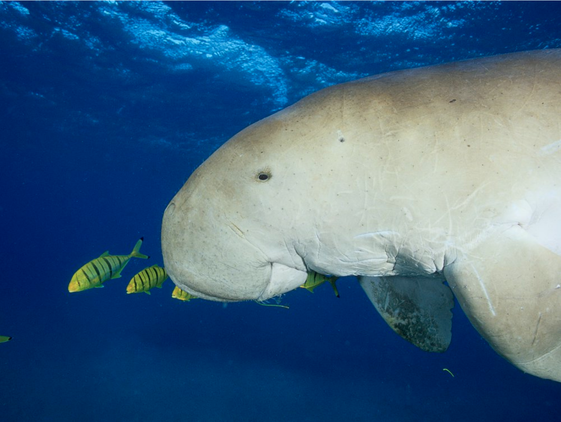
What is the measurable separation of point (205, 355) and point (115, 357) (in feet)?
15.7

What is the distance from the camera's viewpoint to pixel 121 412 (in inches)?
489

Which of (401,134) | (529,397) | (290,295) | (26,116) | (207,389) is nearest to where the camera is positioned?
(401,134)

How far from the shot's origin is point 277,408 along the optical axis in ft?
42.7

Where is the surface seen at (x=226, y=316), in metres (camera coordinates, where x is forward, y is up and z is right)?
(26.83, -8.15, -4.18)

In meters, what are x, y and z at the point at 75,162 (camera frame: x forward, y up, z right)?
(32.47, 4.52, -19.16)

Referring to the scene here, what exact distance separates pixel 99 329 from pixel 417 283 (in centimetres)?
3055

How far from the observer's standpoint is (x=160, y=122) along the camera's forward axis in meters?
21.2

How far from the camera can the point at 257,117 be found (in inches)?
806

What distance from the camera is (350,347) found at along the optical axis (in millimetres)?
24578

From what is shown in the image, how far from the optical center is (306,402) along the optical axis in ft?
44.6

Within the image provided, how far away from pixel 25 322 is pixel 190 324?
16.1 m

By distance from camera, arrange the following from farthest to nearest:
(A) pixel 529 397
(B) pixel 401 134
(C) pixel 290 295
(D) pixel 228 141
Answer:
(C) pixel 290 295 > (A) pixel 529 397 > (D) pixel 228 141 > (B) pixel 401 134

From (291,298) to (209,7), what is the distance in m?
35.2

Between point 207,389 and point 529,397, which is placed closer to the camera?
point 207,389

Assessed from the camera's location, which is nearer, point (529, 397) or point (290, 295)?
point (529, 397)

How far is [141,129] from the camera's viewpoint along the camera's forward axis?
22.6 metres

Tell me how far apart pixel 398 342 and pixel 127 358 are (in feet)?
66.1

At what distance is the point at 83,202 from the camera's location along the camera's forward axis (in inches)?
2232

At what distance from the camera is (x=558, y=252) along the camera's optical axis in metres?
1.25

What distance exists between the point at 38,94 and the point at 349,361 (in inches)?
887

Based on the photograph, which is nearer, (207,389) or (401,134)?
(401,134)

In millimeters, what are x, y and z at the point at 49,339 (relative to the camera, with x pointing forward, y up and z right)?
(22781, -8460, -15138)
